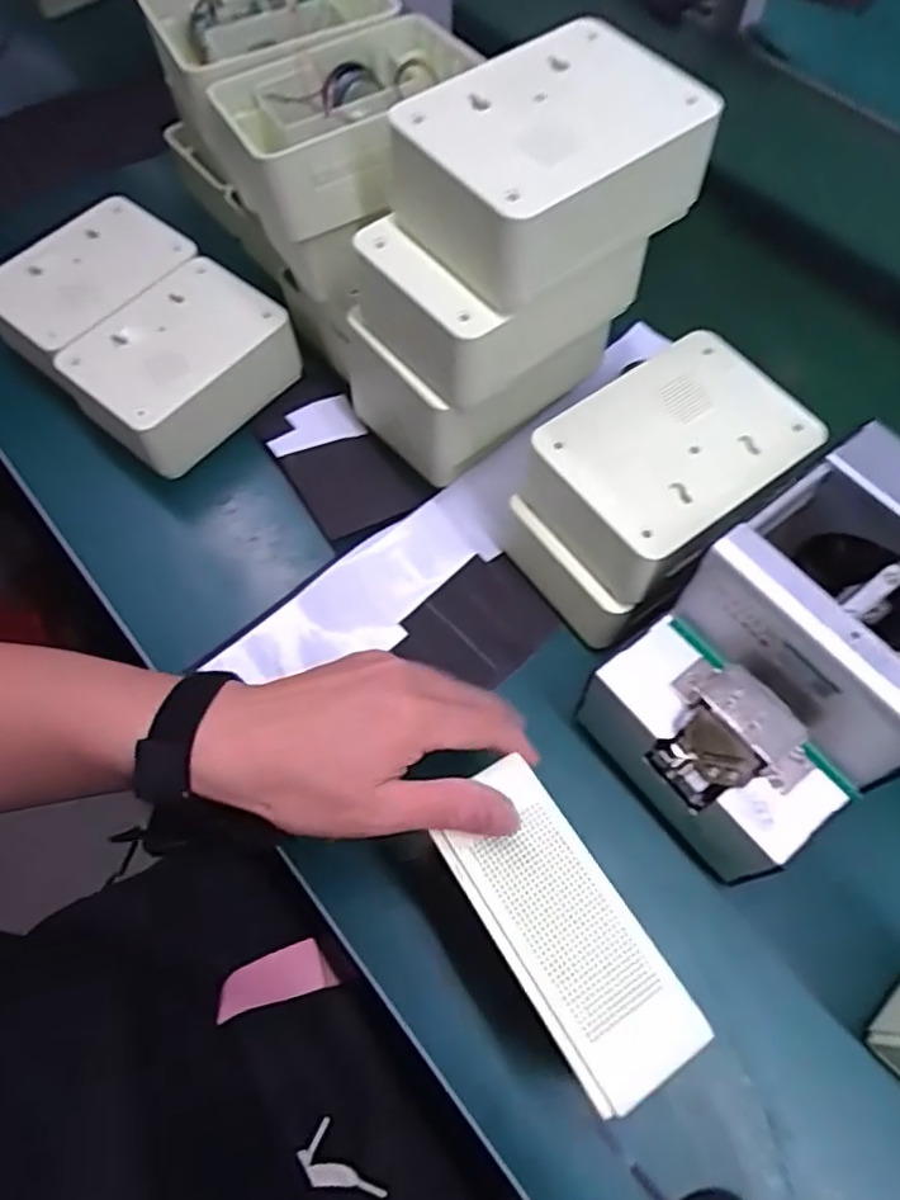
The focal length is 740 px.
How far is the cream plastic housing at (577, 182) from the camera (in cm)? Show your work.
Opposite edges: (411, 237), (697, 80)
Real size ≈ 17.0 cm
Size in pixels = sqrt((697 - 411)^2 + (237 - 80)^2) = 326 px
Depth = focal length * real size / size in pixels = 740 * 17.0 / 326 = 38.6 cm
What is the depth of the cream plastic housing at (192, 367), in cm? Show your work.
Opposite edges: (103, 430), (264, 295)
Real size ≈ 15.5 cm
Size in pixels = sqrt((264 - 103)^2 + (430 - 295)^2) = 210 px
Depth = focal length * real size / size in pixels = 740 * 15.5 / 210 = 54.6 cm
